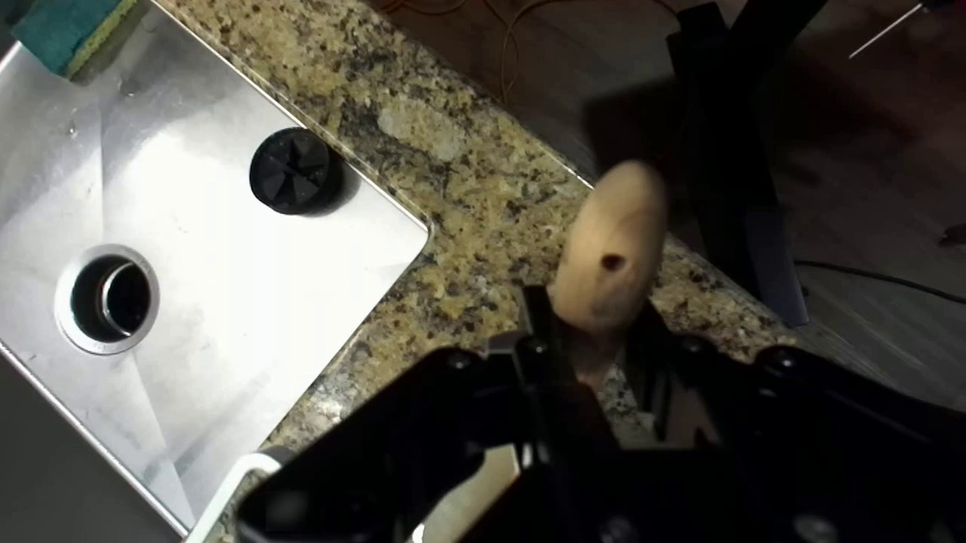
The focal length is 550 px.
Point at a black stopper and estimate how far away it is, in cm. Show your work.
Position in the image: (293, 173)
Edges: (250, 171), (343, 171)
Size in pixels = 343 − 250 = 93 px
True size ≈ 8.7 cm
Depth = focal length × true size / size in pixels = 550 × 8.7 / 93 = 51.5 cm
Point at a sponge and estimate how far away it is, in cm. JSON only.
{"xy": [72, 35], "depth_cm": 55.5}
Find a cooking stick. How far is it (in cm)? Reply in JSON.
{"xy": [615, 240], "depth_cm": 13.1}
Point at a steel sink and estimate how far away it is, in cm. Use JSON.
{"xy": [226, 250], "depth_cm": 55.4}
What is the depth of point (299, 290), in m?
0.54
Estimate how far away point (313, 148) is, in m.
0.51
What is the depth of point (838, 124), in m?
1.13
